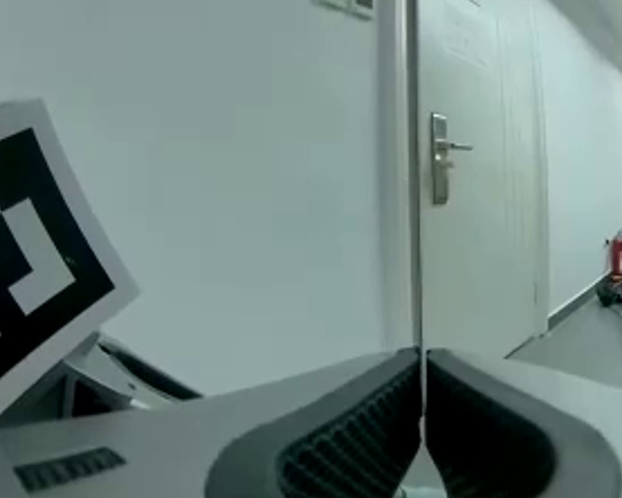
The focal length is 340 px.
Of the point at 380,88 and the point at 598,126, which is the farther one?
the point at 598,126

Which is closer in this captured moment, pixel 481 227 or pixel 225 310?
pixel 225 310

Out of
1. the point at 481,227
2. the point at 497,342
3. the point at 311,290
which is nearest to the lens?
the point at 311,290

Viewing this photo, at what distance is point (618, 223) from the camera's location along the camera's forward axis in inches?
95.38

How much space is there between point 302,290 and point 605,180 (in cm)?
283.9

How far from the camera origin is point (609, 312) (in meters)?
1.835

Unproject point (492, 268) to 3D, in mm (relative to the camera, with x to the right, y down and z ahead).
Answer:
(833, 117, 1445)

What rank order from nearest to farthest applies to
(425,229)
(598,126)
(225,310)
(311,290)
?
(225,310)
(311,290)
(425,229)
(598,126)

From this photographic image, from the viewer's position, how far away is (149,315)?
85.8 cm

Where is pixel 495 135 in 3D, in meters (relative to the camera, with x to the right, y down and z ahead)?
(0.839, -0.515, 1.348)

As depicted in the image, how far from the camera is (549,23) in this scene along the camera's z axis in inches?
60.78

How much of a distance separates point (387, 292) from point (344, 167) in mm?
462

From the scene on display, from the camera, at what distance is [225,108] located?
860mm

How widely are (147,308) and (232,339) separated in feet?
0.770

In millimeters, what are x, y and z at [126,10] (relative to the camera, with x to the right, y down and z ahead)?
(-494, -545, 709)

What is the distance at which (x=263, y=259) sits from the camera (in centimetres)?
97.0

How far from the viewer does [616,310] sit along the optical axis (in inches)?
72.11

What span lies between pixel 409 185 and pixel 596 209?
6.913ft

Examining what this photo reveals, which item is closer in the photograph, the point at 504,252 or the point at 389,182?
the point at 389,182

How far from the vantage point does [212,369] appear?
0.948 meters

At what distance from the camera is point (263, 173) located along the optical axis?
935 millimetres

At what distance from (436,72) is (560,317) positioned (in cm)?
179.8

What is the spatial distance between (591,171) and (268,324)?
8.431 feet
